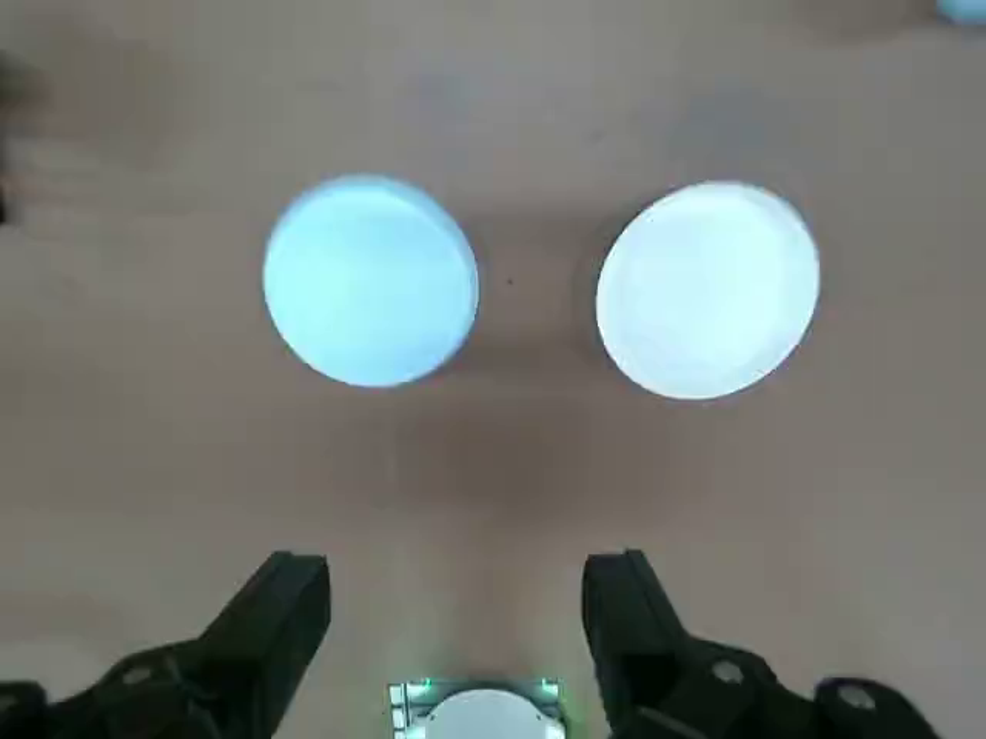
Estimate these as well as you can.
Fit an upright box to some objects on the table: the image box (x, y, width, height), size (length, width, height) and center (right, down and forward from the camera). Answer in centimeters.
1. white ball: [263, 176, 216, 210]; [16.7, 16.3, 5.5]; [-9.8, -6.9, 48.3] cm
2. white ball: [596, 182, 224, 217]; [17.6, 17.4, 2.7]; [17.6, -6.2, 49.9] cm

